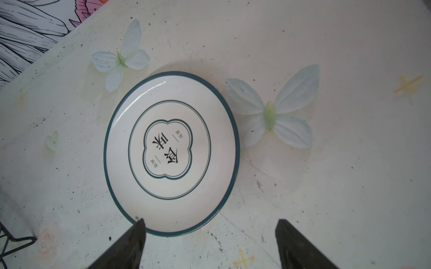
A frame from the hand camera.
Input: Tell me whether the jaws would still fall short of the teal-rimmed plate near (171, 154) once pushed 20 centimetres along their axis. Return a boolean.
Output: False
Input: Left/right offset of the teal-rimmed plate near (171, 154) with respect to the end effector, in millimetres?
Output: Left by 49 millimetres.
